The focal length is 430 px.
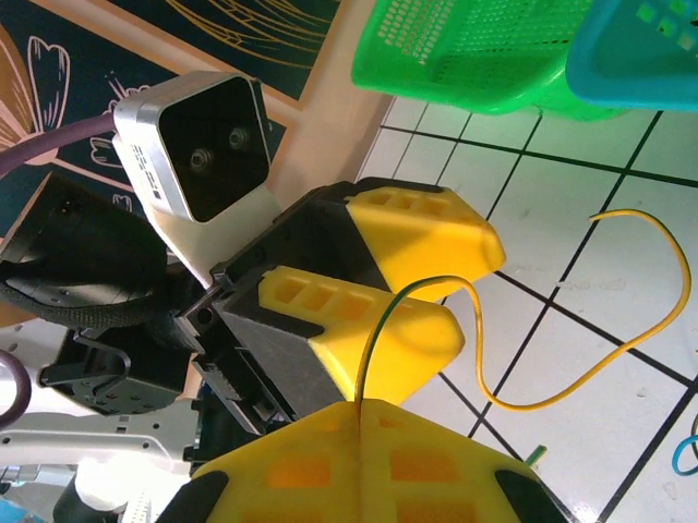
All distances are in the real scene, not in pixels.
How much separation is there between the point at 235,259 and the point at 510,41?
39.2cm

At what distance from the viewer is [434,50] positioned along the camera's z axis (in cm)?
53.5

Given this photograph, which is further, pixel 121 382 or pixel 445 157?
pixel 445 157

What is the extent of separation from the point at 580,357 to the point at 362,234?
0.185m

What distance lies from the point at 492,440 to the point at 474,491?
0.926 feet

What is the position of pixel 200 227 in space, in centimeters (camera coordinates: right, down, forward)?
(-5.8, -1.5, 16.9)

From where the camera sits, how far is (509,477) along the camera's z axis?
6.1cm

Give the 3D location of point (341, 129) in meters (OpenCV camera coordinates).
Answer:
(-0.011, -0.222, 0.697)

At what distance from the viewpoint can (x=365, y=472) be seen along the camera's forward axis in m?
0.063

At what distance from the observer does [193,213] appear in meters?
0.157

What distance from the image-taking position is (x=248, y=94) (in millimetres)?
157

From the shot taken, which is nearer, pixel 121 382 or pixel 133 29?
pixel 121 382

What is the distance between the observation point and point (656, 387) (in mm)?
231

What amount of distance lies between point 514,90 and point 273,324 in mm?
214

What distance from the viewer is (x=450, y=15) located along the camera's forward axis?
0.523m

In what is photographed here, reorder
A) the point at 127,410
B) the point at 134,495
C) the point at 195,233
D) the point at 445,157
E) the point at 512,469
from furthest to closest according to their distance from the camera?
1. the point at 445,157
2. the point at 134,495
3. the point at 127,410
4. the point at 195,233
5. the point at 512,469

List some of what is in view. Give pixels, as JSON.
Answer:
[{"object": "yellow-green wire", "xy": [614, 354]}]

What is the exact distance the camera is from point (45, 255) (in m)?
0.178
